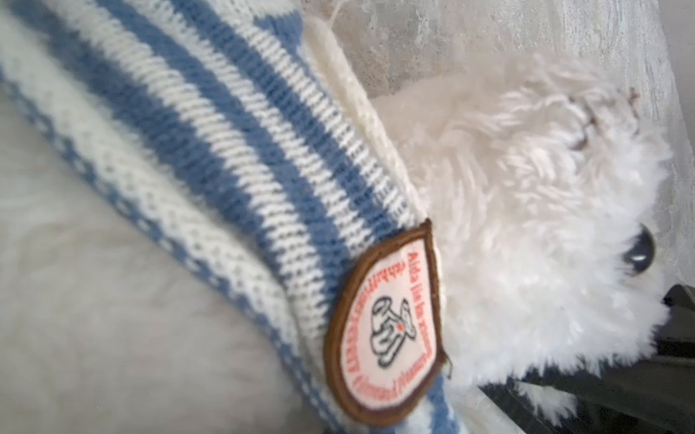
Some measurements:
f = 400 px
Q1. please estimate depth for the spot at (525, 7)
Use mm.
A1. 288

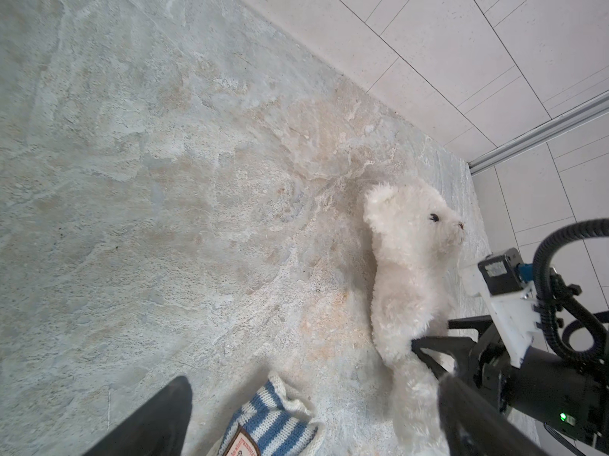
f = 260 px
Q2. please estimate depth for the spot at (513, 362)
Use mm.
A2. 212

